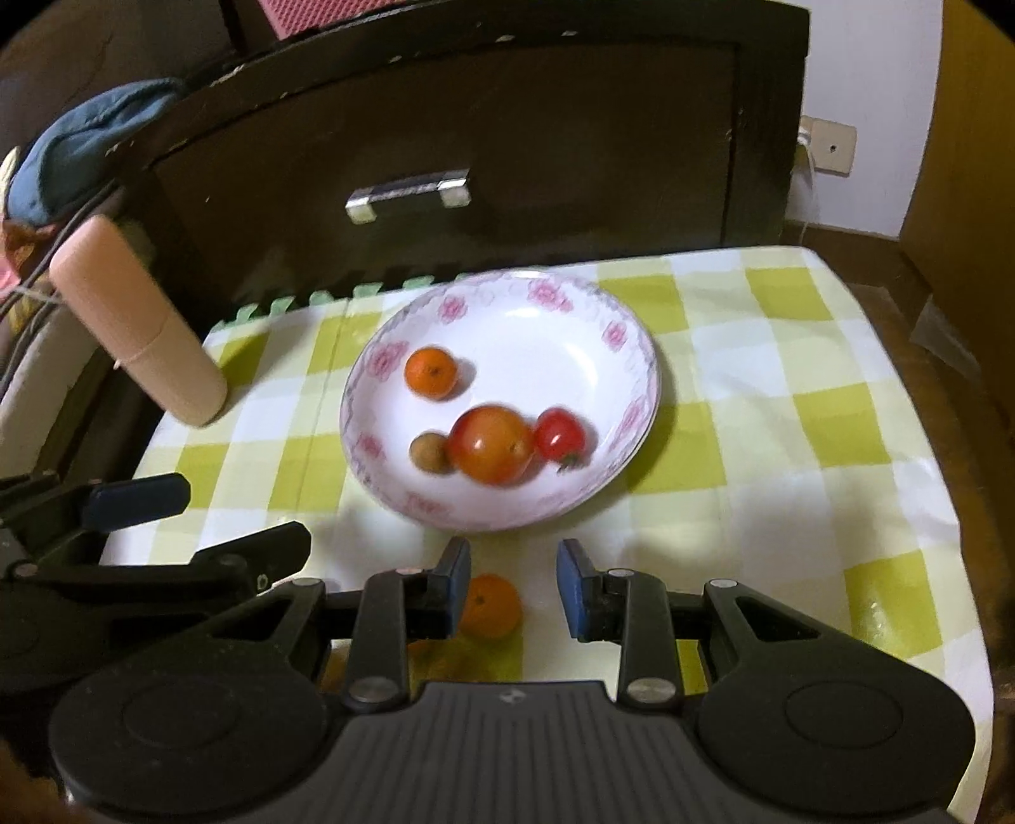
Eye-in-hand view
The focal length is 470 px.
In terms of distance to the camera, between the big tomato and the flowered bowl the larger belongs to the flowered bowl.
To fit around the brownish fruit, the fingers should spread two centimetres.
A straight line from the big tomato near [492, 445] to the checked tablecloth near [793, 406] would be eighteen centimetres long.
